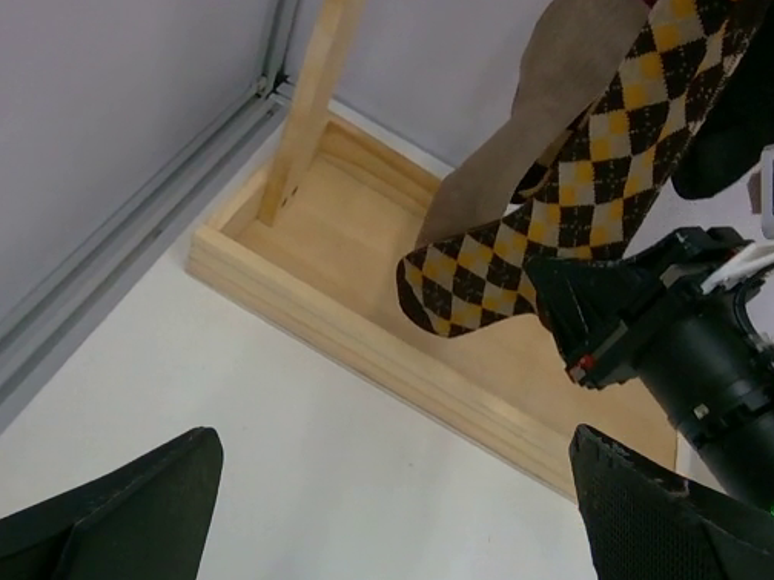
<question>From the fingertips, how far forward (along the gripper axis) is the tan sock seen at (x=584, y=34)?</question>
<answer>Approximately 29.7 cm.</answer>
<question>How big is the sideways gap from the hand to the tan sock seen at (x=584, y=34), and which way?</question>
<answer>Right: 11.4 cm.</answer>
